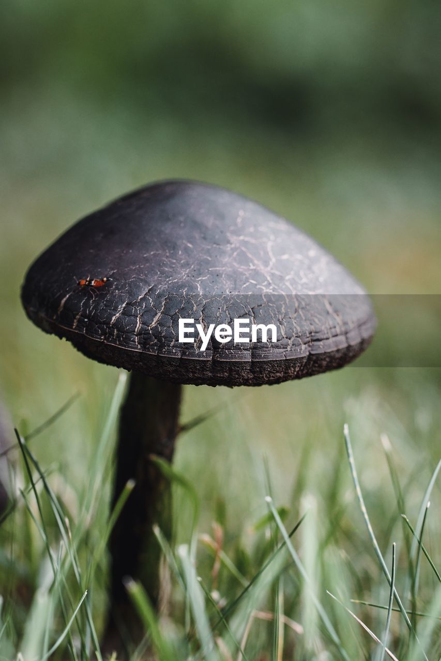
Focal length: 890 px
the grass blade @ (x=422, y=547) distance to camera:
12.6 cm
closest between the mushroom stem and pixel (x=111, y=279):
pixel (x=111, y=279)
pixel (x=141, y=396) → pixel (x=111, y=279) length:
3.2 cm
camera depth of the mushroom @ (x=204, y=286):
12.3 cm
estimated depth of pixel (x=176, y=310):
12.1 cm
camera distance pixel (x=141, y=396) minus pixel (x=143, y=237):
2.1 cm
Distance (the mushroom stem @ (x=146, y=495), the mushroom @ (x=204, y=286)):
5.1 cm
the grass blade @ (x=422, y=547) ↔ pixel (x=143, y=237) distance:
6.0 cm
